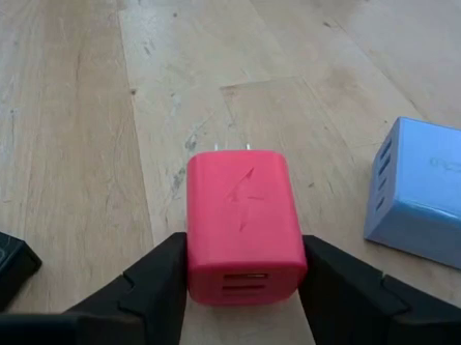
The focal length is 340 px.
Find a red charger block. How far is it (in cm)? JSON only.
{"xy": [246, 252], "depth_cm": 8.3}
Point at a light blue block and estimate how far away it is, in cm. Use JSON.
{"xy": [453, 201], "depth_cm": 10.0}
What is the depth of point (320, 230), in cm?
12.5
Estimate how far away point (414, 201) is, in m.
0.100
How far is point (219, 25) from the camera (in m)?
0.218
